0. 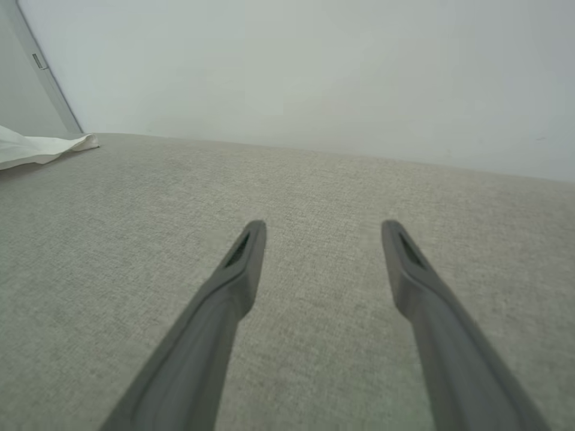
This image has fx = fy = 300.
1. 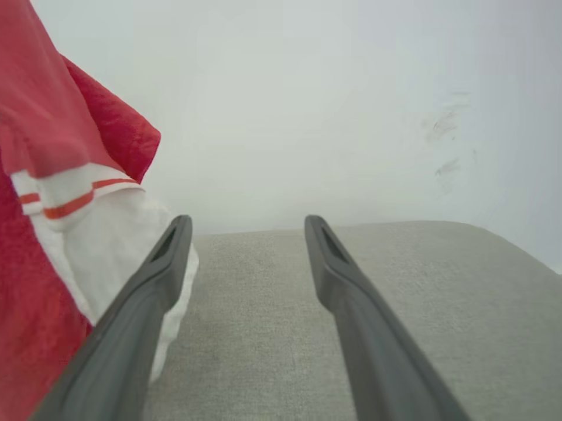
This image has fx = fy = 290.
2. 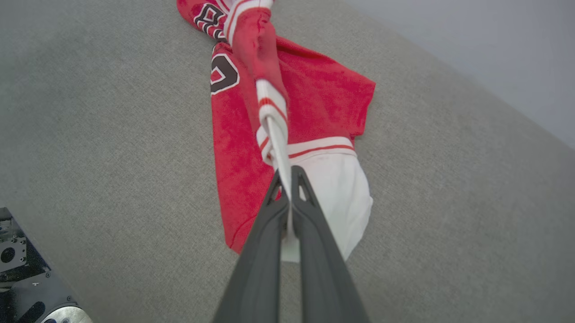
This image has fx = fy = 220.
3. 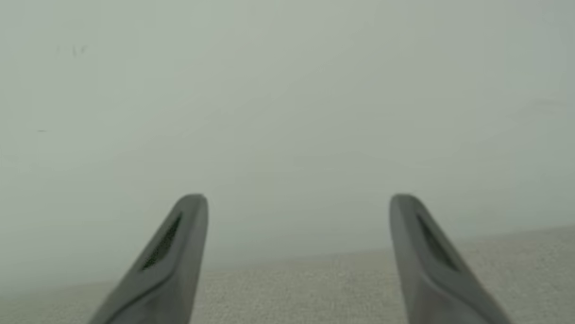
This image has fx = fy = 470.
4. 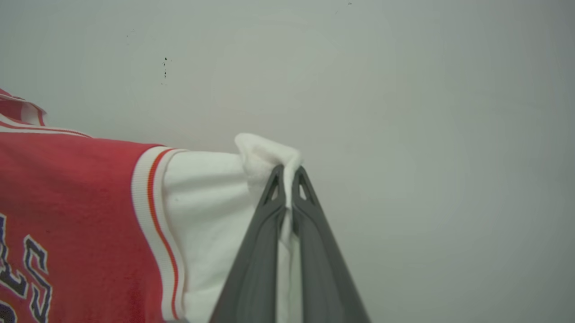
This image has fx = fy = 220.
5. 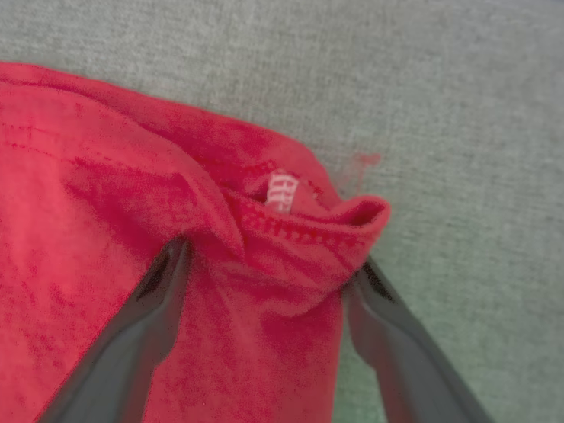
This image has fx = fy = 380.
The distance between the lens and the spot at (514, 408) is 12.0 centimeters.
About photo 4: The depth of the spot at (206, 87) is 39.3 centimeters.
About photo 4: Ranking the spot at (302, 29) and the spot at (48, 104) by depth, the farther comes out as the spot at (48, 104).
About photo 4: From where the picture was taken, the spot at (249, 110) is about 39.0 centimeters away.
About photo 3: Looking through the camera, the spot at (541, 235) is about 42.3 centimeters away.
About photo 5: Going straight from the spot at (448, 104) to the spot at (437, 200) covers 3.3 centimeters.
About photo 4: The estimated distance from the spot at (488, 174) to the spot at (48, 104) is 86.5 centimeters.
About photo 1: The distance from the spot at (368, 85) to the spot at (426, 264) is 34.5 centimeters.
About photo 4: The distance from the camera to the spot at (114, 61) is 40.7 centimeters.
